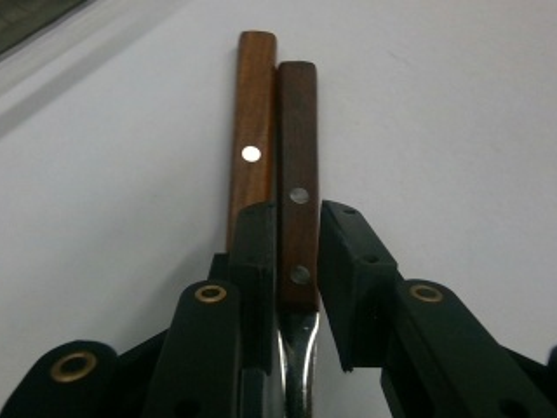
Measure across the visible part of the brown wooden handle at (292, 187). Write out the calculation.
Real span ≈ 1.0 cm
Endpoints: (277, 187), (317, 187)
Span in pixels = 317 − 277 = 40 px
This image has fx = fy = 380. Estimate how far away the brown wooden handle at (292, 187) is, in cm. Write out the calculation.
Depth = focal length × real span ÷ span in pixels = 380 × 1.0 ÷ 40 = 9.5 cm
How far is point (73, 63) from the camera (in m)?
0.156
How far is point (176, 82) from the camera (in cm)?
15.4
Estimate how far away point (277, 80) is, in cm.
13.7
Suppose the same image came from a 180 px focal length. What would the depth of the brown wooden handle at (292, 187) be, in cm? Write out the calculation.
Depth = focal length × real span ÷ span in pixels = 180 × 1.0 ÷ 40 = 4.5 cm
